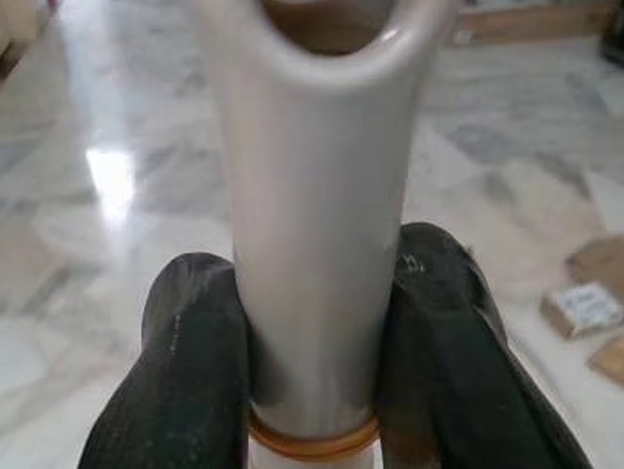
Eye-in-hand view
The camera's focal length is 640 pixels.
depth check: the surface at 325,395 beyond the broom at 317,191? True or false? true
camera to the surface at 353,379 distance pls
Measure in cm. Approximately 8.8 cm.
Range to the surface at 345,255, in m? 0.073 m.
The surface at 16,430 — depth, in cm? About 96.2 cm from the camera.
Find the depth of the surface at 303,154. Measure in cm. 6.4 cm.
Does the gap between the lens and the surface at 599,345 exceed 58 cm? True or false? true
